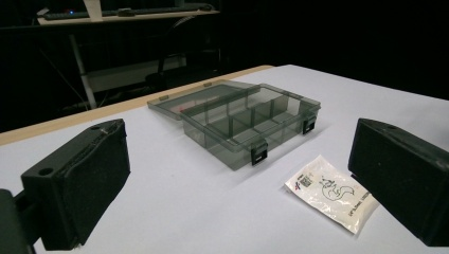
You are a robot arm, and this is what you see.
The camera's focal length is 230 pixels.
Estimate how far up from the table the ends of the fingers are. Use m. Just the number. 0.141
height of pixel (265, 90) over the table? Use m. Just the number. 0.030
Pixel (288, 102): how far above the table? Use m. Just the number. 0.022
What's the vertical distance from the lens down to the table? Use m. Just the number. 0.198
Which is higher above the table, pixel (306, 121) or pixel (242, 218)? pixel (306, 121)
